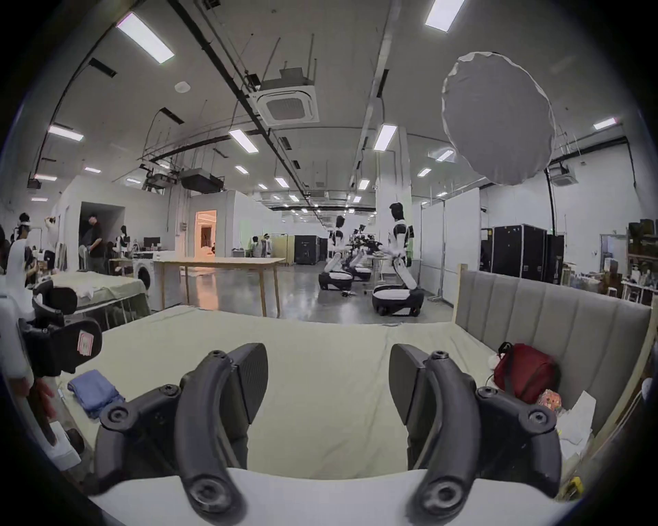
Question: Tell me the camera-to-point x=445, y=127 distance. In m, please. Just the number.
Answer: 1.01

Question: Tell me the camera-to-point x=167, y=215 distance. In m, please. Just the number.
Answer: 5.95

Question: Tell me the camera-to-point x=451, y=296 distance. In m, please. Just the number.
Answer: 2.75

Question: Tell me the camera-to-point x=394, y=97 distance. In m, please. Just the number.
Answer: 3.80

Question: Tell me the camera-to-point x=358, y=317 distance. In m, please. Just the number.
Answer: 2.52

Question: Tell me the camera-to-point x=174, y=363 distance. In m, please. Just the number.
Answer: 0.54

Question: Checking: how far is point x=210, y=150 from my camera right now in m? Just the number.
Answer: 6.38

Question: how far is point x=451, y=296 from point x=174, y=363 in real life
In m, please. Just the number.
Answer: 3.42

